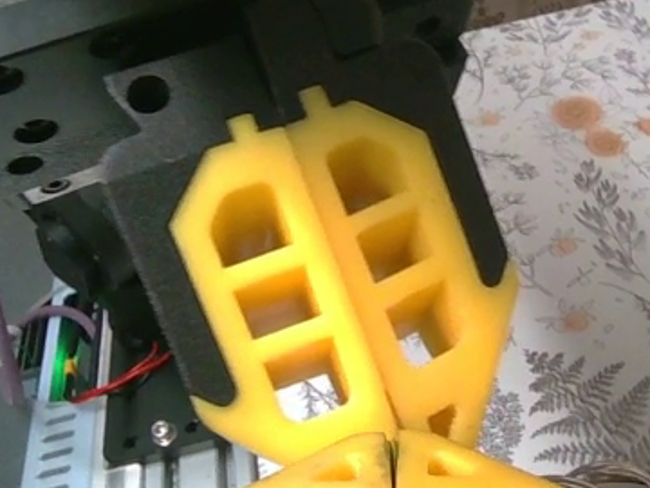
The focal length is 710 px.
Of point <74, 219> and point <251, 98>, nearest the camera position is point <251, 98>.
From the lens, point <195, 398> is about 0.098 m away.
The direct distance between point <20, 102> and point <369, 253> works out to 0.057 m.
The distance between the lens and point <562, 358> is 0.392 m.
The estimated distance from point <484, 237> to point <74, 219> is 0.281 m.
